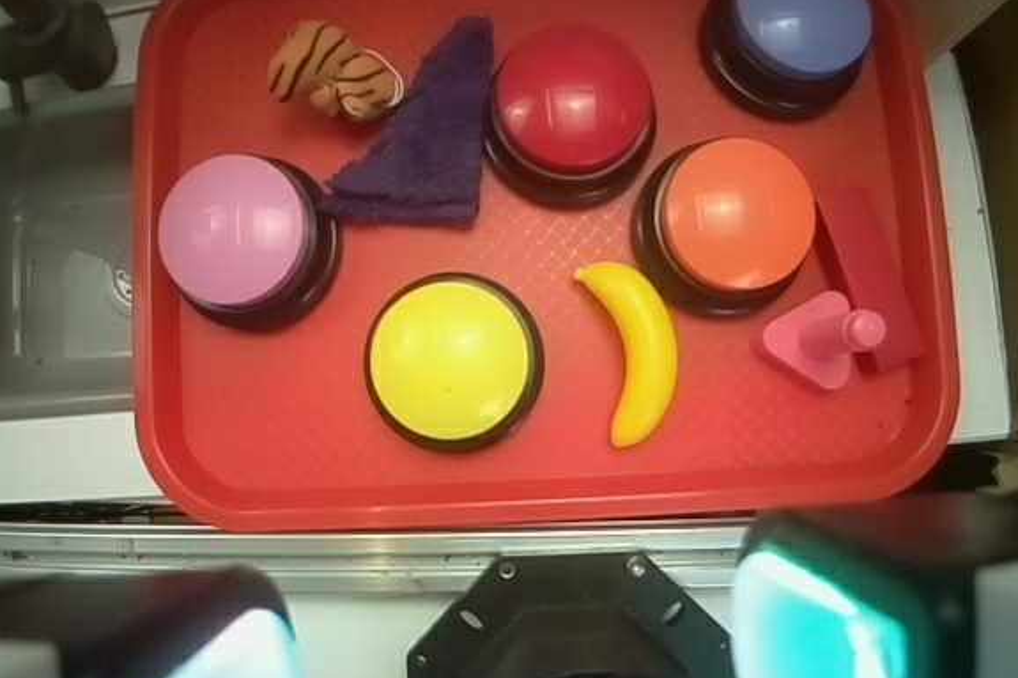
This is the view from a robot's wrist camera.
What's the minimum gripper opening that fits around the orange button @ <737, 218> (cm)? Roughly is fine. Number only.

7

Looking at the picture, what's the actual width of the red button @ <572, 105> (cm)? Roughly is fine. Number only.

7

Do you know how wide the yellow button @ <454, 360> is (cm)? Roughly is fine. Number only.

8

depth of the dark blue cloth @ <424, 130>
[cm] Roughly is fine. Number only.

28

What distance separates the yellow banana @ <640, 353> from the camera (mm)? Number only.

276

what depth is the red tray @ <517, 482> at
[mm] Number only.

289

